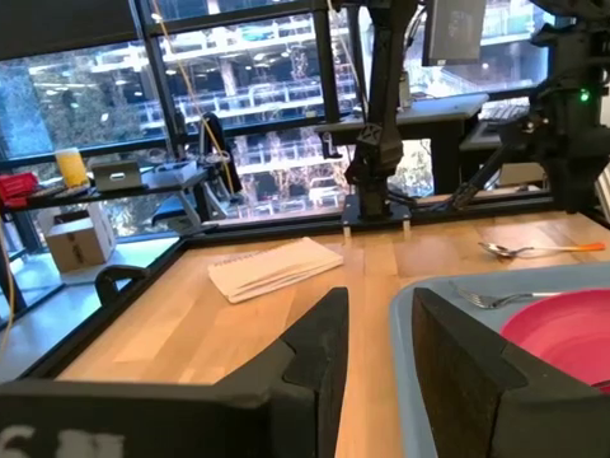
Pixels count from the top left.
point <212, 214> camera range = 262 centimeters
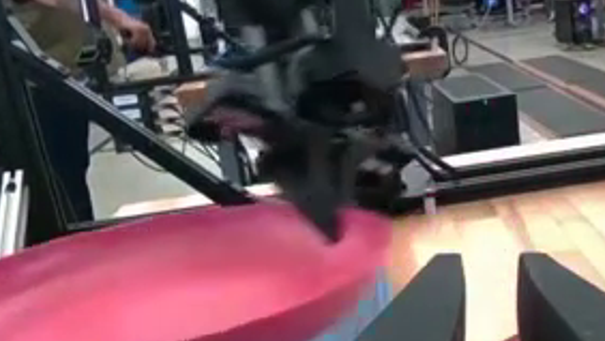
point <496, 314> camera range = 51 centimeters
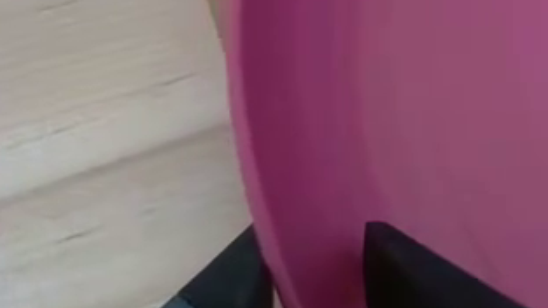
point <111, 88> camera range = 14 centimeters
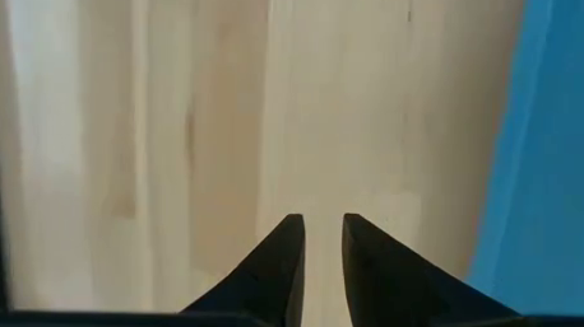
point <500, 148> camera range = 21 centimeters
